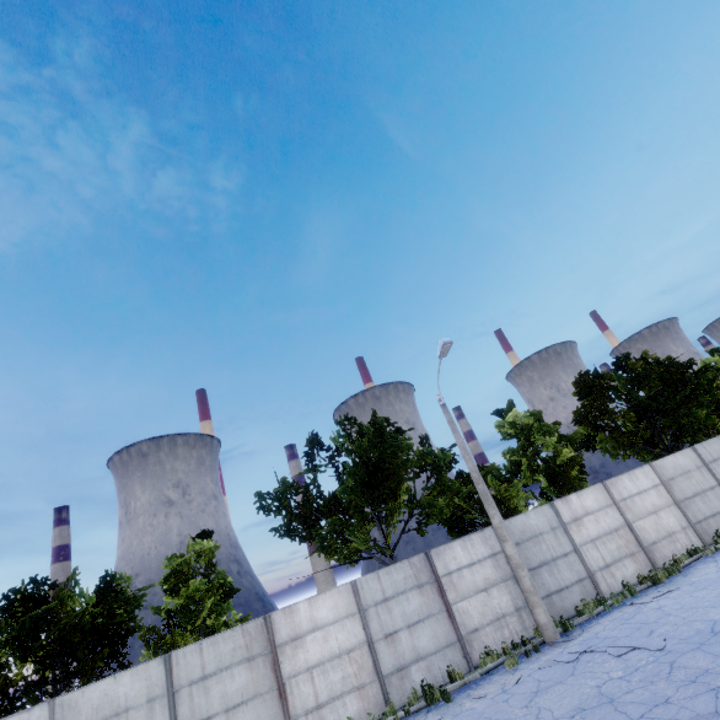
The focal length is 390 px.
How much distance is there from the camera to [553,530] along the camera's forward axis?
15.3 metres

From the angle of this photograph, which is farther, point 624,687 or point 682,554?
point 682,554

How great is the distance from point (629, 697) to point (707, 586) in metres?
6.75

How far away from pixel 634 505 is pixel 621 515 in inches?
36.1

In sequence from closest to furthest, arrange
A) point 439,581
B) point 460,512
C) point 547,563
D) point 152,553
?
1. point 439,581
2. point 547,563
3. point 460,512
4. point 152,553

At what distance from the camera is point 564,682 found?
9281mm

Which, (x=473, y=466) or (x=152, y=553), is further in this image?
(x=152, y=553)

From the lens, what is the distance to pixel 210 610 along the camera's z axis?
1643 centimetres

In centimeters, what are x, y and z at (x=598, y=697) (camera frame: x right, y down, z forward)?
(506, 718, 805)

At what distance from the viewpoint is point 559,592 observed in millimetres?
14139

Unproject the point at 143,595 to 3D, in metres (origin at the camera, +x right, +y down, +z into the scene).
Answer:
(-9.32, 10.26, 16.92)

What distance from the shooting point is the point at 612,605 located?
13.5 metres

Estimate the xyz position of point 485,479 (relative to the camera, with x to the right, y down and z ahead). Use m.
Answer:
(6.90, 6.67, 21.16)

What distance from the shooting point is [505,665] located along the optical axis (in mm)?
11529

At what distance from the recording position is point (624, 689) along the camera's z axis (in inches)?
313

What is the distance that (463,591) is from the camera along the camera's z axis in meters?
13.7

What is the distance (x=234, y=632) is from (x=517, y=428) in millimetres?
15107

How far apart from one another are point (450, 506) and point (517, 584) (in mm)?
6690

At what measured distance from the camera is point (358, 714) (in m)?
11.5

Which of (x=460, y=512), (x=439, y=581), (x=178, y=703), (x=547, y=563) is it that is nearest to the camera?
(x=178, y=703)

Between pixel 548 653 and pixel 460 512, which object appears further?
pixel 460 512

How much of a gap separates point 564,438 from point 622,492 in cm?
320

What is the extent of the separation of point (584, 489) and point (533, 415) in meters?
4.68
